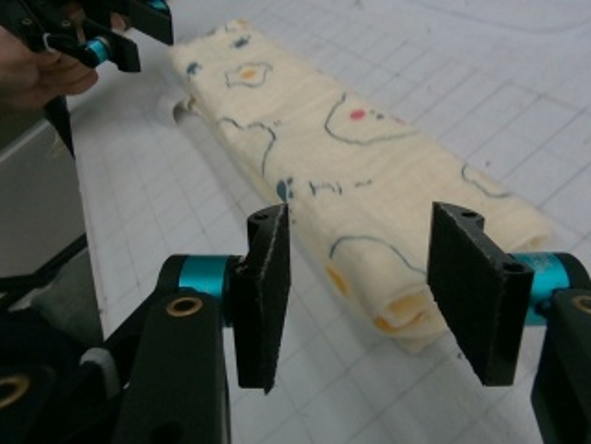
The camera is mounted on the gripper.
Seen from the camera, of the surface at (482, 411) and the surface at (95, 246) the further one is the surface at (95, 246).
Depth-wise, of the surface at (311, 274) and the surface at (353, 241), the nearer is the surface at (353, 241).
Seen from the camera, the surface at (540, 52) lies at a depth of 18.8 cm.
